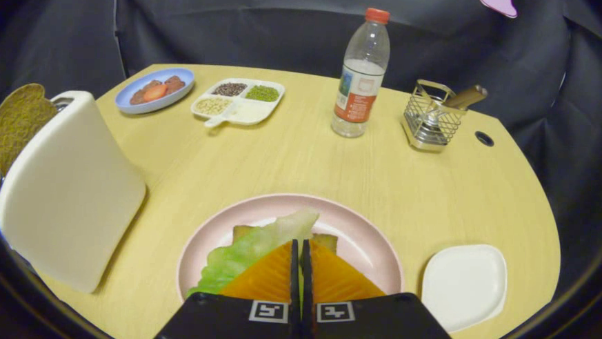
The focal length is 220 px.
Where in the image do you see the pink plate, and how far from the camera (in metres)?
(363, 230), 0.212 metres

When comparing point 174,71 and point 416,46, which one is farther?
point 416,46

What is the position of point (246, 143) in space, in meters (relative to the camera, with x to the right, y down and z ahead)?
(-0.085, -0.044, 0.337)

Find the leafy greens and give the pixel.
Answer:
(249, 248)

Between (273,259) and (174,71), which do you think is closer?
(273,259)

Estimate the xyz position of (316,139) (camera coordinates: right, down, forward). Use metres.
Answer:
(0.025, -0.056, 0.359)

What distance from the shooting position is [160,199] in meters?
0.246

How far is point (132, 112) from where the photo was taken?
13.22 inches

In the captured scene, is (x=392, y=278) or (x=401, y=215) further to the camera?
(x=401, y=215)

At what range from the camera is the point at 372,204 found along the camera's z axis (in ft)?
0.895

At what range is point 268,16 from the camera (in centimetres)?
50.4

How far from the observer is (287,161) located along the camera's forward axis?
31.7cm

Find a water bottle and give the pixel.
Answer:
(360,76)

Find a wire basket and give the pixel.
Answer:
(432,117)

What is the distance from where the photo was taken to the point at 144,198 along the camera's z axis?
0.242 m

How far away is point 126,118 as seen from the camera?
35.0 centimetres

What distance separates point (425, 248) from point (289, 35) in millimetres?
686

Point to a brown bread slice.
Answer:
(18,120)

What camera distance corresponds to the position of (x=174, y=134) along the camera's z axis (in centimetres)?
33.6

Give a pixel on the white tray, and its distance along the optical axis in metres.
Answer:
(463, 285), 0.170 metres

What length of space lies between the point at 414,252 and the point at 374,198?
0.323ft

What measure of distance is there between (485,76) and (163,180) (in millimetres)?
948

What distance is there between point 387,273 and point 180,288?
0.189 metres
